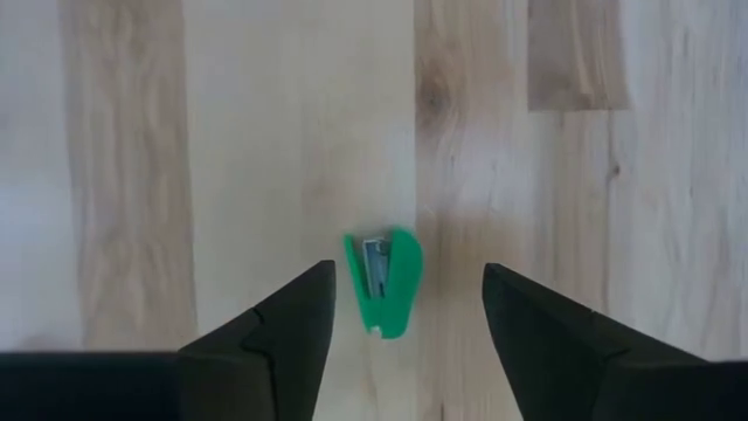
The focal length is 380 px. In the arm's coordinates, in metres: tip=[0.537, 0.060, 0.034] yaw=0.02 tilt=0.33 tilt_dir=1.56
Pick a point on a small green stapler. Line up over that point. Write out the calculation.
Small green stapler: pixel (385, 281)
Going straight down, the gripper lands at: (403, 262)
Error right in the picture ≈ -0.007 m
Error up in the picture ≈ -0.007 m
Picture right, in the arm's axes = (cos(yaw), sin(yaw)) = (cos(0.02), sin(0.02)) = (1.000, 0.020)
Picture up, in the arm's axes = (-sin(yaw), cos(yaw)) = (-0.020, 1.000)
Move = error right * picture right + error up * picture up = -0.007 * (1.000, 0.020) + (-0.007) * (-0.020, 1.000) = (-0.007, -0.007) m
Target = tip + move = (0.537, 0.060) + (-0.007, -0.007) = (0.530, 0.053) m
Distance to move = sqrt((-0.007)^2 + (-0.007)^2) = 0.010 m
Already lined up (within 0.02 m)? 0.010 < 0.02, so yes
